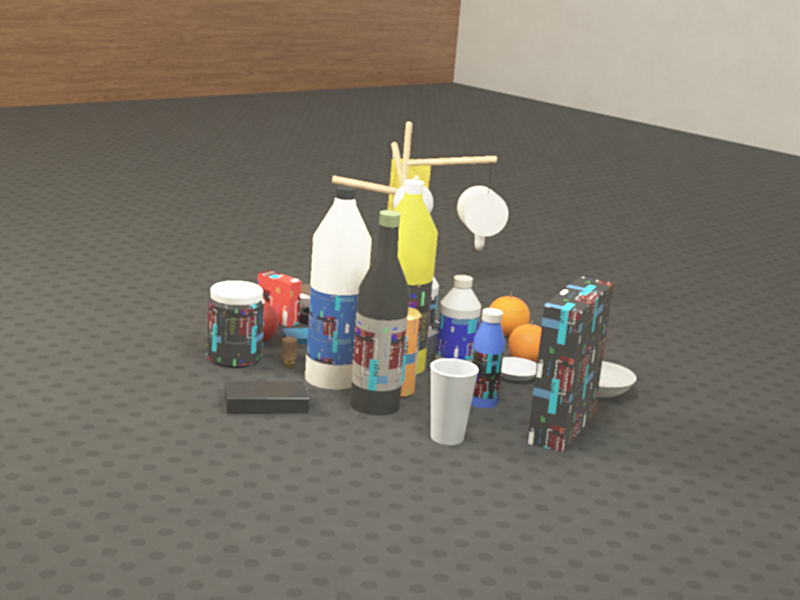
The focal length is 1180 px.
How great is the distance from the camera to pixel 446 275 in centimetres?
247.5

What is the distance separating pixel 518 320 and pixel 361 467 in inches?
23.89

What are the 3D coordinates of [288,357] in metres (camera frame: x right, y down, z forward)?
(-0.183, 0.094, 1.943)

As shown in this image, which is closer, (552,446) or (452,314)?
(552,446)

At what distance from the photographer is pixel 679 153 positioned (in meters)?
4.080

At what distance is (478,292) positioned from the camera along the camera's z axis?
2.380 meters

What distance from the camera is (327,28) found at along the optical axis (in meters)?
4.754

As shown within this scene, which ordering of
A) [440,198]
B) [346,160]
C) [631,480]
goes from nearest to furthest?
1. [631,480]
2. [440,198]
3. [346,160]

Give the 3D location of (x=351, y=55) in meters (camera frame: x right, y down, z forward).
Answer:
(-0.200, -1.009, 4.884)

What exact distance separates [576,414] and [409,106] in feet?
9.889

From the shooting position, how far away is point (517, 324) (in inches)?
83.00

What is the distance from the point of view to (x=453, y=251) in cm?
265.6

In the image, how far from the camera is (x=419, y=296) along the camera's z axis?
1885 mm

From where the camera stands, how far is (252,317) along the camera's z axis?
1873mm

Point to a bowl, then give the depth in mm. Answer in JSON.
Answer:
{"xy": [518, 369], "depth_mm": 1977}

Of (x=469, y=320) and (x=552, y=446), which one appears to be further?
(x=469, y=320)

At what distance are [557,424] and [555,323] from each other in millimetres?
149

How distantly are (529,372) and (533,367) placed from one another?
0.011 m

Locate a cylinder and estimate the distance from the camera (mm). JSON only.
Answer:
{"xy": [289, 348], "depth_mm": 1938}
